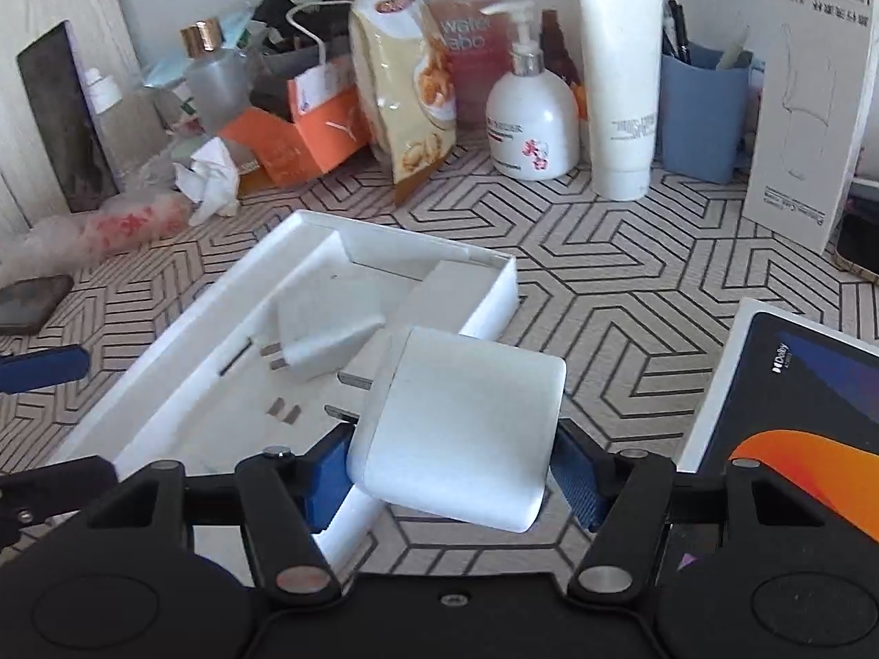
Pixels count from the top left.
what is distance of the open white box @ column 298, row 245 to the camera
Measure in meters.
0.335m
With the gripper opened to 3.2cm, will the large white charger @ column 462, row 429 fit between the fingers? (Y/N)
N
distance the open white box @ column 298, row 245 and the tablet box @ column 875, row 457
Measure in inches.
13.8in
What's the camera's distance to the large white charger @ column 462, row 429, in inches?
5.0in
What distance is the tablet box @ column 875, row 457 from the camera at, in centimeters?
15.2cm
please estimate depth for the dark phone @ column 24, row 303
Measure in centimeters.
40.4cm
